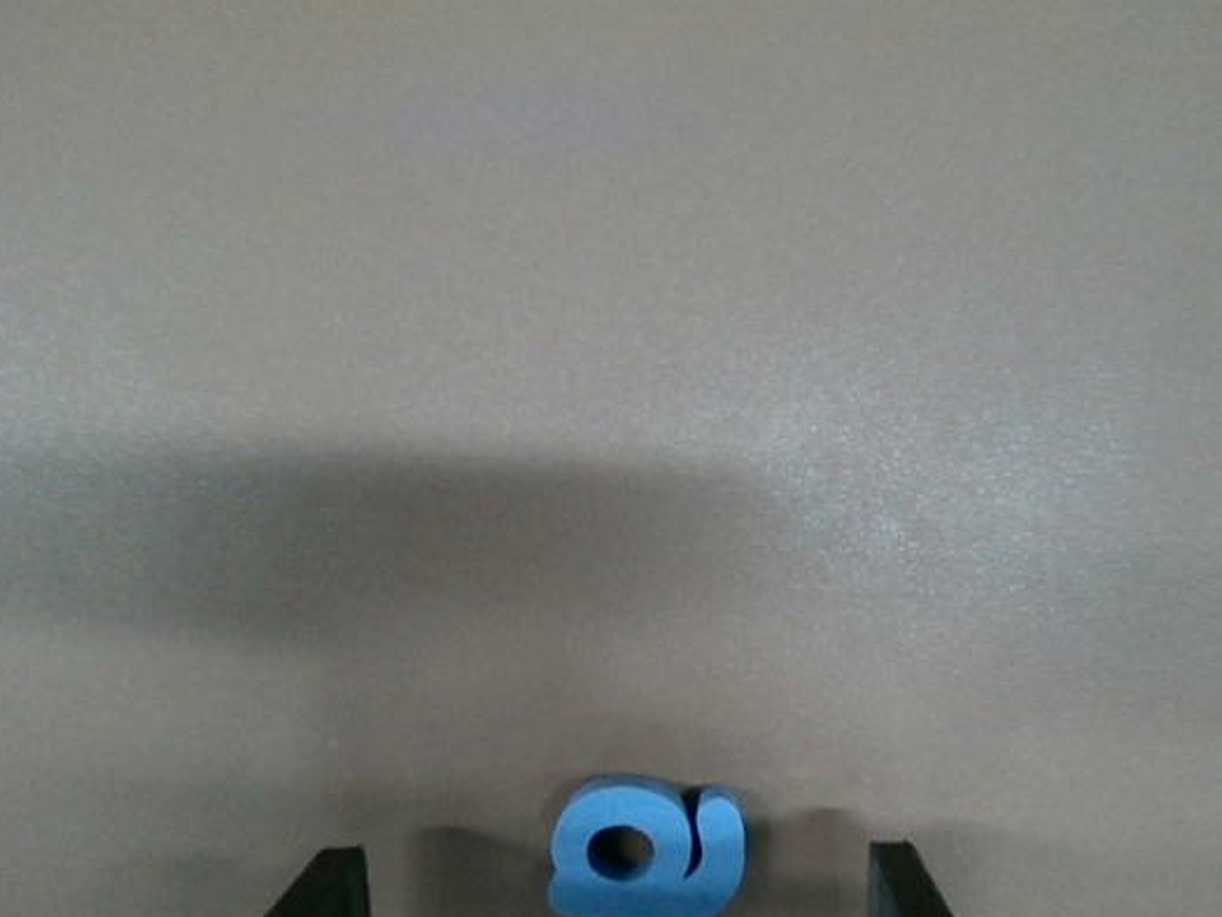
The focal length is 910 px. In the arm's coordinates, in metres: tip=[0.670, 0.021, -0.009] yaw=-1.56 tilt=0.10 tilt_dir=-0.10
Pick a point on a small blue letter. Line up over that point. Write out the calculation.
Small blue letter: pixel (682, 883)
Spot straight below the gripper: (619, 864)
Error right in the picture ≈ 0.011 m
Error up in the picture ≈ 0.001 m
Picture right, in the arm's axes = (cos(yaw), sin(yaw)) = (cos(-1.56), sin(-1.56)) = (0.011, -1.000)
Picture up, in the arm's axes = (-sin(yaw), cos(yaw)) = (1.000, 0.011)
Move = error right × picture right + error up × picture up = 0.011 × (0.011, -1.000) + 0.001 × (1.000, 0.011) = (0.001, -0.011) m
Goal = tip + move = (0.670, 0.021) + (0.001, -0.011) = (0.671, 0.010) m
Distance to move = √(0.001² + (-0.011)²) = 0.011 m
Already lined up (within 0.02 m)? 0.011 < 0.02, so yes
